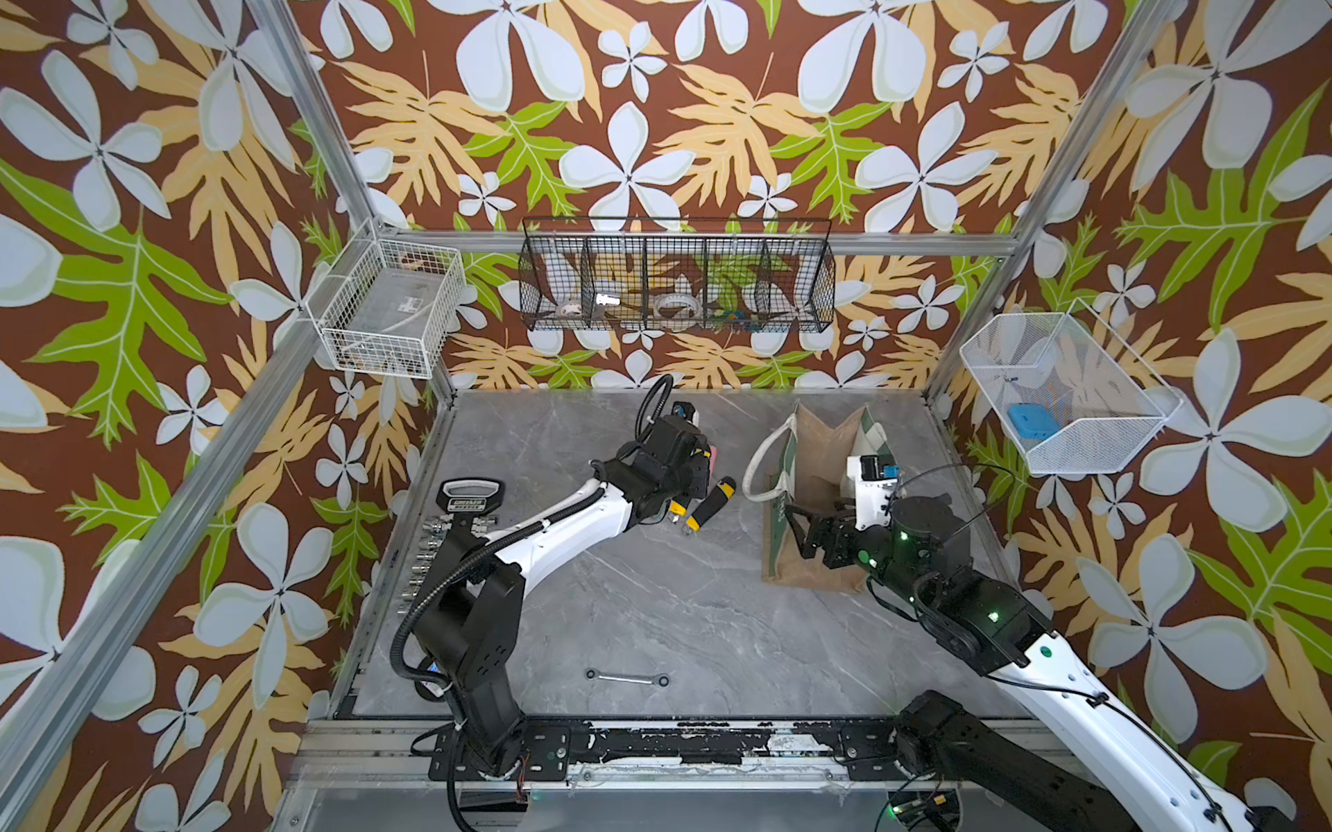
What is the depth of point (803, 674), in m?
0.832
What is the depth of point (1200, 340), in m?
0.627
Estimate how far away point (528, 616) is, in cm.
88.3
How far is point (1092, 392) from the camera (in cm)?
79.1
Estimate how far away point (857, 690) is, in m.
0.817
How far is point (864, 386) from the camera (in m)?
1.258
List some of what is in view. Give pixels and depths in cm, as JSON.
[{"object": "blue object in basket", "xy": [1032, 421], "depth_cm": 81.8}, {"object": "black wire basket", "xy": [718, 273], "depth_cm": 97.9}, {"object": "white mesh basket", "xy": [1071, 396], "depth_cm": 83.3}]
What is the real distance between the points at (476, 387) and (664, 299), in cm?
55.3
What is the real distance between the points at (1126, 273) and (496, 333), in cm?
111.3
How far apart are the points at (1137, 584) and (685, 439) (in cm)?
66.5
